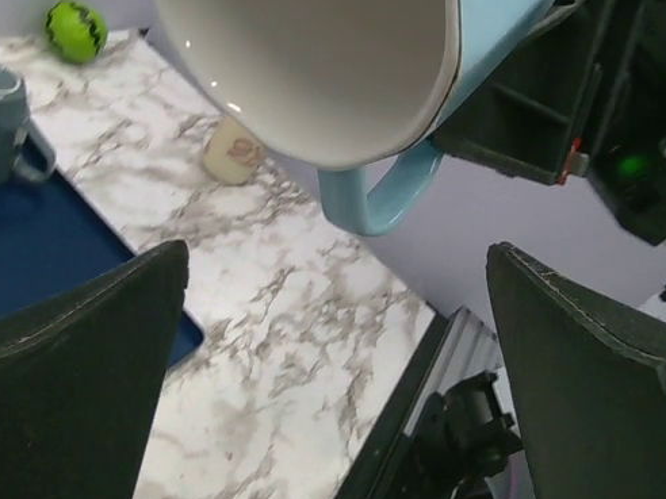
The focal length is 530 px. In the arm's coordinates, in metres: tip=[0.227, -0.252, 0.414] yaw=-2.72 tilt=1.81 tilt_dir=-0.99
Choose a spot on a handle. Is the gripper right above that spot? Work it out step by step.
Handle: pixel (362, 211)
Going straight down, the gripper lands at: (335, 254)
Error right in the image ≈ -0.001 m
Error up in the image ≈ 0.002 m
Image right, in the arm's axes = (cos(yaw), sin(yaw)) = (cos(-2.72), sin(-2.72)) = (-0.912, -0.409)
Image up, in the arm's axes = (-sin(yaw), cos(yaw)) = (0.409, -0.912)
Move = error right × image right + error up × image up = -0.001 × (-0.912, -0.409) + 0.002 × (0.409, -0.912) = (0.002, -0.001) m
Target = tip + move = (0.227, -0.252) + (0.002, -0.001) = (0.229, -0.253) m
Distance to move = √(0.002² + (-0.001)²) = 0.002 m
Lined up (within 0.02 m)? 0.002 < 0.02, so yes
